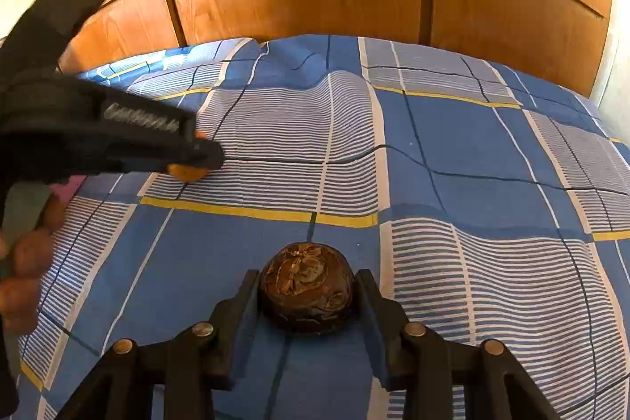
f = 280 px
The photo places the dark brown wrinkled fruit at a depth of 10.3 cm.
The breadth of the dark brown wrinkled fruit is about 3.8 cm.
